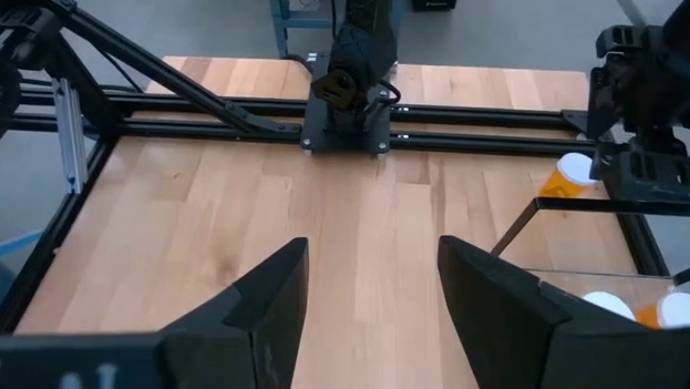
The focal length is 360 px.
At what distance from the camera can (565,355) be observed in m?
0.058

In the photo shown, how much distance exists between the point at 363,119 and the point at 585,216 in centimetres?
31.9

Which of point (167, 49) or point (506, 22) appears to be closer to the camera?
point (167, 49)

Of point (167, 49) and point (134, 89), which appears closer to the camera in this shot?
point (134, 89)

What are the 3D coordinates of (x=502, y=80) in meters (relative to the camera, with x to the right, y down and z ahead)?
(0.269, -0.195, 0.606)

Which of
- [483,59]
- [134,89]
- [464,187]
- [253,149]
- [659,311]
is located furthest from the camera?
[483,59]

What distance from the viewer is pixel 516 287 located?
72 millimetres

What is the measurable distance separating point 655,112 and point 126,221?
575 millimetres

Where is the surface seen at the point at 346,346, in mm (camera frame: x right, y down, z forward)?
(1, 163, 385)

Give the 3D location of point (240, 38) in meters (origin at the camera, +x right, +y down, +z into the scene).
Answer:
(-0.610, -0.916, 2.068)

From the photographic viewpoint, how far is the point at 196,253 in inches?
17.42

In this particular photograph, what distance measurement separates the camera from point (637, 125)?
0.966 feet

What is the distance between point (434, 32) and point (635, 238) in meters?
2.003

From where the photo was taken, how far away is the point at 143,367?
34 millimetres

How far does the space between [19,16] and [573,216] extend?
0.690 meters

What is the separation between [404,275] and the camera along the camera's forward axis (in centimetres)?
42.6

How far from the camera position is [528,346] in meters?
0.067

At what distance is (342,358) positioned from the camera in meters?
0.378

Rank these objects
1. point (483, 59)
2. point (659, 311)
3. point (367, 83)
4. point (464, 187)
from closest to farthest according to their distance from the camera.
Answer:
point (659, 311)
point (367, 83)
point (464, 187)
point (483, 59)

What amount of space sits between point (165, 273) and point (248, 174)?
166mm

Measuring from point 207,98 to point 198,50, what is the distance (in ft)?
5.935

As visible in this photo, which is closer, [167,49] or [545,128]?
[545,128]

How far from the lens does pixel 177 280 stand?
42.4cm
